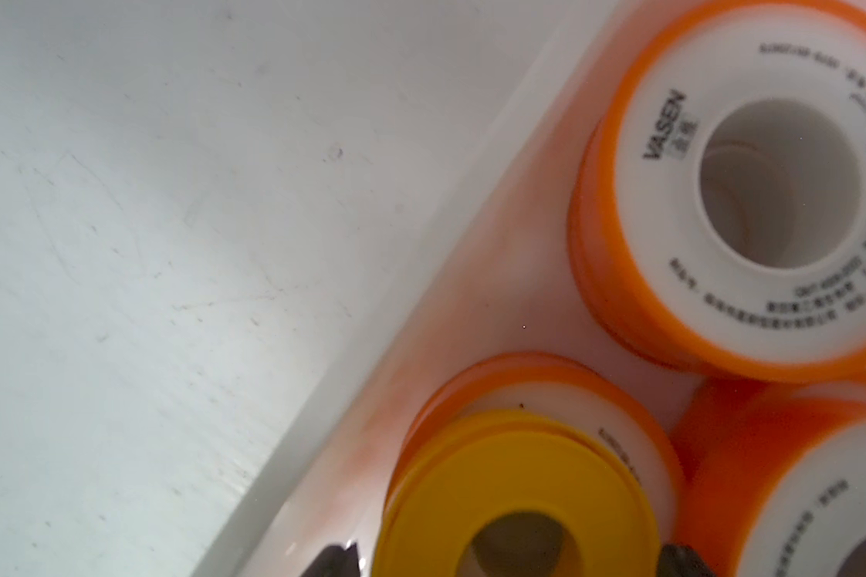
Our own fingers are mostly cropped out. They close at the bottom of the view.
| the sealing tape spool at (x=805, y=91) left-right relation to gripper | right |
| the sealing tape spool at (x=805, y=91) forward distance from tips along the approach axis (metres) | 0.04 |
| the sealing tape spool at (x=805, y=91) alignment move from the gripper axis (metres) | 0.06 right, then 0.07 up |
